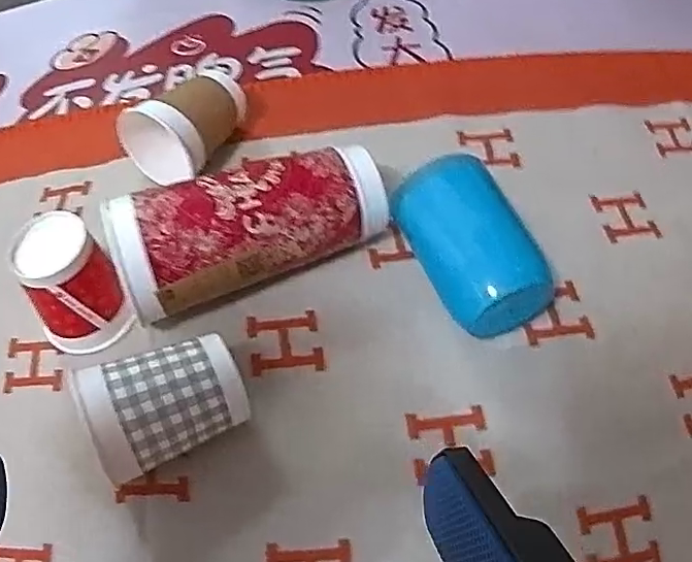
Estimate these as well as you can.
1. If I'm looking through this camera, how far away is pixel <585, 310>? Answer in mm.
Estimated at 392 mm.
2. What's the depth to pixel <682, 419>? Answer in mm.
That's 344 mm.
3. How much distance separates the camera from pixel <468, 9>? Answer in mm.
That's 600 mm.
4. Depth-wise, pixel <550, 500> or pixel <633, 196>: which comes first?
That would be pixel <550, 500>.
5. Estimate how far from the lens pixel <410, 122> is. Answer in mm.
Somewhere near 499 mm.
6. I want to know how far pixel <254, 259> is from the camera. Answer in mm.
Its depth is about 371 mm.
